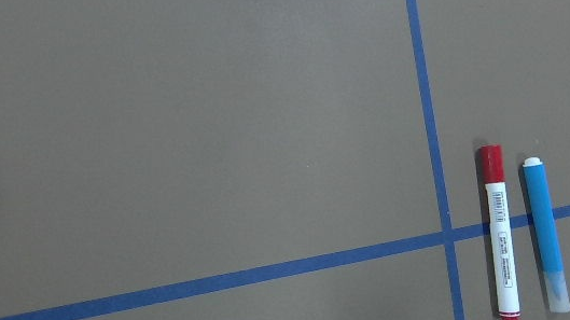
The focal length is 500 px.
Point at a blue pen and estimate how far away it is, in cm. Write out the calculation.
Position in the image: (533, 169)
Edges: (531, 157), (561, 311)
Span in pixels = sqrt((561 - 531)**2 + (311 - 157)**2) = 157 px
Real span ~ 13.4 cm
Depth = focal length * real span / span in pixels = 500 * 13.4 / 157 = 42.7 cm
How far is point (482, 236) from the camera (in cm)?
41.0
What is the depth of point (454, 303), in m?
0.395
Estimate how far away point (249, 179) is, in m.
0.340
